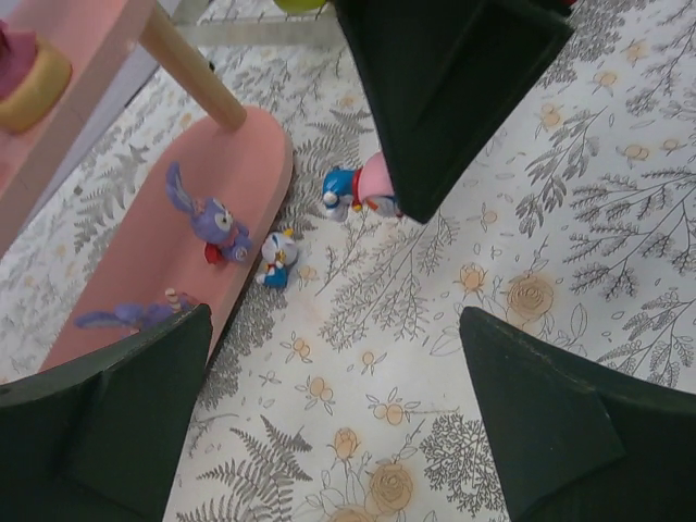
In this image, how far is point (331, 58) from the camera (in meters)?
0.45

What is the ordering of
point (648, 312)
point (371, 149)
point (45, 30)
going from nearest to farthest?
point (648, 312)
point (45, 30)
point (371, 149)

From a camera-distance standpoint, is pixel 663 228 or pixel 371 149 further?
pixel 371 149

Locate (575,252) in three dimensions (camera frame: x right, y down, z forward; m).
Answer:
(0.150, -0.008, 0.269)

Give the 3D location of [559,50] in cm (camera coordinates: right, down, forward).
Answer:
(5.9, -5.7, 11.3)

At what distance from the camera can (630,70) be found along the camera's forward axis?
11.90 inches

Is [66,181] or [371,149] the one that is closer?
[371,149]

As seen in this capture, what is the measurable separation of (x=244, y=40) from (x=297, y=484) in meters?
0.49

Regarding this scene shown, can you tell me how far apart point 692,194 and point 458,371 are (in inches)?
6.95

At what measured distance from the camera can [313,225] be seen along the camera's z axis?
36.7cm

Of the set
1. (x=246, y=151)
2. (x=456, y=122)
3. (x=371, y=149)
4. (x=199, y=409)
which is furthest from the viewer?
(x=246, y=151)

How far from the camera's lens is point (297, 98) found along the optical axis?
0.45 metres

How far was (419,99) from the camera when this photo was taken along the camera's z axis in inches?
5.51

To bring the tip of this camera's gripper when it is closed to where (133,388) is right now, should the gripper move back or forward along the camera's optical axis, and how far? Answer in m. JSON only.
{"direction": "back", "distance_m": 0.055}

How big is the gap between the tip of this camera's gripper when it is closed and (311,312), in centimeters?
18.6

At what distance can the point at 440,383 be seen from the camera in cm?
27.2

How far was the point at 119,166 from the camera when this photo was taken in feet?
1.78

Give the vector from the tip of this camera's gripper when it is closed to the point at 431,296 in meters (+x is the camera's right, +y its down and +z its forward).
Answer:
(0.065, 0.004, 0.148)

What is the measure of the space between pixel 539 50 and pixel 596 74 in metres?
0.25

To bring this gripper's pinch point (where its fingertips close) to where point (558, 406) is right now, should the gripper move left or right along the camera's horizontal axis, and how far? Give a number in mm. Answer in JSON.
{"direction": "right", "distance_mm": 45}

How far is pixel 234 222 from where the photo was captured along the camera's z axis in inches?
13.12

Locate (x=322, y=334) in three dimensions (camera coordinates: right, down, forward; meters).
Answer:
(-0.013, 0.052, 0.322)

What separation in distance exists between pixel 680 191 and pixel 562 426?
251 mm

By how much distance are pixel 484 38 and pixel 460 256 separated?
19.1 centimetres

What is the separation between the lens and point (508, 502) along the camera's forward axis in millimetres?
110

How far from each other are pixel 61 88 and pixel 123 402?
0.20 meters

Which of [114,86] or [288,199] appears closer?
[288,199]
